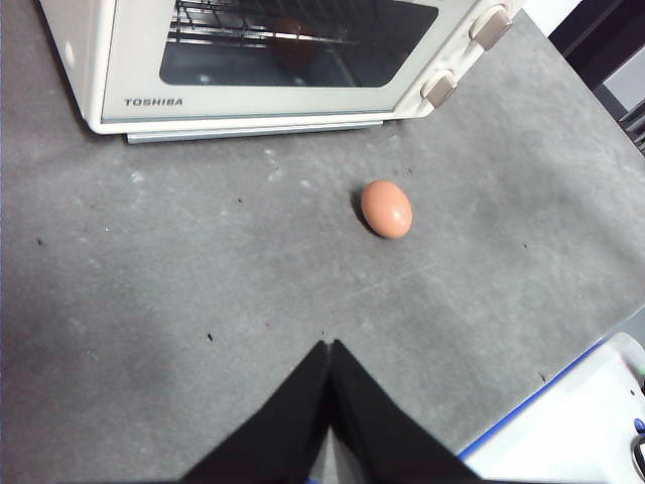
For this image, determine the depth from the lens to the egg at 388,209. 429 millimetres
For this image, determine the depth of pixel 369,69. 415 millimetres
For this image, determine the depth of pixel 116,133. 338 millimetres
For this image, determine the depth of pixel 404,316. 408 millimetres
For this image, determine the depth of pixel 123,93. 310 millimetres
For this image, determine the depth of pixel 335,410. 109 millimetres
